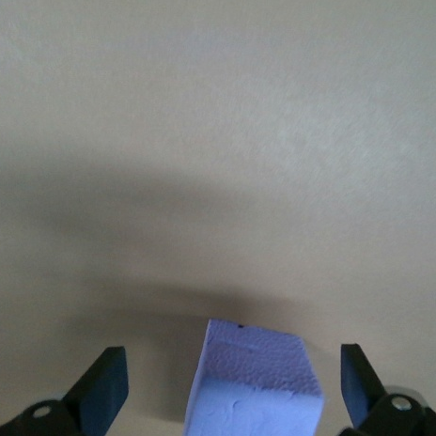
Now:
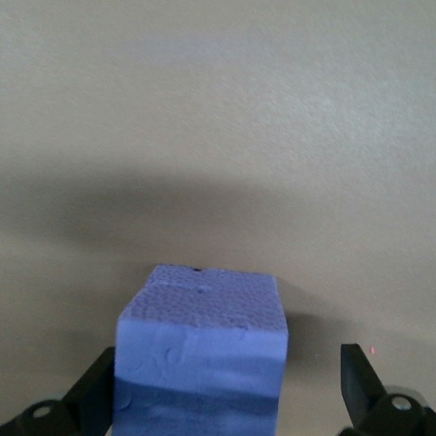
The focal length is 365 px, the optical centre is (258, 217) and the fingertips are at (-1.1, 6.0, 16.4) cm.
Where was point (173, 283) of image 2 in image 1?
[228, 341]
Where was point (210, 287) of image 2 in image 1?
[257, 346]
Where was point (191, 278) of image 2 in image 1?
[240, 336]
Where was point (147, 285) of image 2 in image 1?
[209, 343]
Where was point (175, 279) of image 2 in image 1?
[229, 337]
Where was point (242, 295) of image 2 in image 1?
[283, 357]
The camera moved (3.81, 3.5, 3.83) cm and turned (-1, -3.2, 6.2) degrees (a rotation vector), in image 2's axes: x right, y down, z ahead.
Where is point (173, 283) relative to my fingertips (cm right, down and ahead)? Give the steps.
Match in image 1: (228, 341)
Lens distortion: small
Corrected for the turn = (228, 341) rotated by (1, 3.2, -6.2) degrees = (262, 335)
Disparity in x = 262 − 173 = 89 px
Pixels from centre = 262 − 258 = 4 px
Depth = (focal length × move right − pixels from centre × move ahead) ÷ disparity = (365 × 3.81 − 4 × 3.83) ÷ 89 = (1390.65 − 15.32) ÷ 89 = 1375.33 ÷ 89 = 15.5 cm
Right of the camera = (x − centre x) × depth ÷ focal length = (173 − 258) × 15.5 ÷ 365 = -3.6 cm
Down from the camera = (y − centre y) × depth ÷ focal length = (283 − 217) × 15.5 ÷ 365 = 2.8 cm
Offset = (right, down, depth) − fingertips = (-3.6, 2.8, 15.5) − (-1.1, 6.0, 16.4) = (-2.5, -3.2, -0.9) cm
Between the fingers? no
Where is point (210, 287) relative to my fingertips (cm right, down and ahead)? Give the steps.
Match in image 1: (257, 346)
Lens distortion: small
Corrected for the turn = (257, 346) rotated by (1, 3.2, -6.2) degrees = (291, 337)
Disparity in x = 291 − 210 = 81 px
Pixels from centre = 291 − 258 = 33 px
Depth = (focal length × move right − pixels from centre × move ahead) ÷ disparity = (365 × 3.81 − 33 × 3.83) ÷ 81 = (1390.65 − 126.39) ÷ 81 = 1264.26 ÷ 81 = 15.6 cm
Right of the camera = (x − centre x) × depth ÷ focal length = (210 − 258) × 15.6 ÷ 365 = -2.1 cm
Down from the camera = (y − centre y) × depth ÷ focal length = (287 − 217) × 15.6 ÷ 365 = 3.0 cm
Offset = (right, down, depth) − fingertips = (-2.1, 3.0, 15.6) − (-1.1, 6.0, 16.4) = (-1.0, -3.0, -0.8) cm
Between the fingers? no
